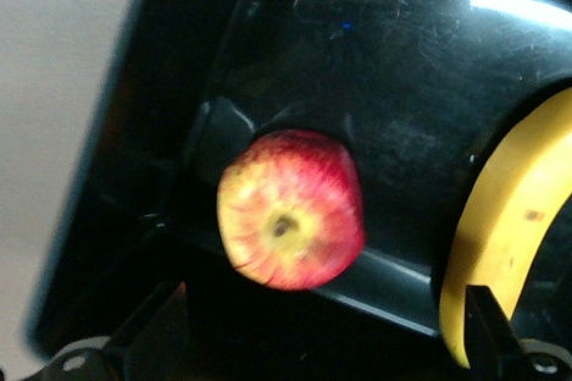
Suppose the apple and the banana switched positions. On which side of the banana would the apple then be, left or right? Format: JSON -> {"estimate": "right"}
Loading items starting from the right side of the image, is the apple loaded after or before the banana? Format: JSON -> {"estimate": "after"}
